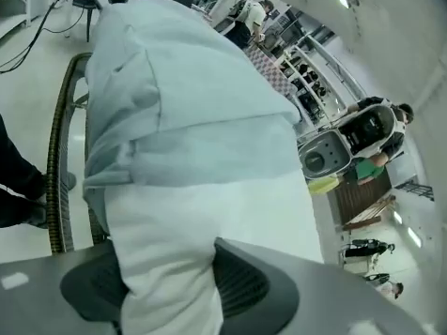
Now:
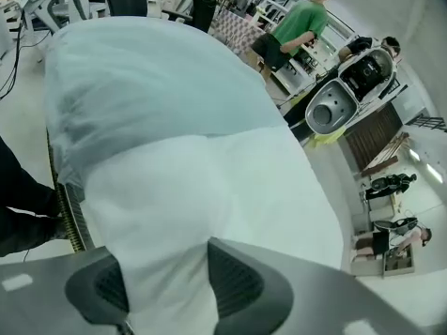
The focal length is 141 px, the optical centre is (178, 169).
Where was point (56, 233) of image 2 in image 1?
[30, 218]
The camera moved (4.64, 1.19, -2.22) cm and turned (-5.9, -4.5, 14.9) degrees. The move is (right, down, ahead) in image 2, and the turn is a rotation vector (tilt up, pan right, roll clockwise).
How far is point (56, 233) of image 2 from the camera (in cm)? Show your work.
Same point in image 1: (30, 218)
Lens distortion: too large to triangulate
Depth by eye ≈ 57.4 cm
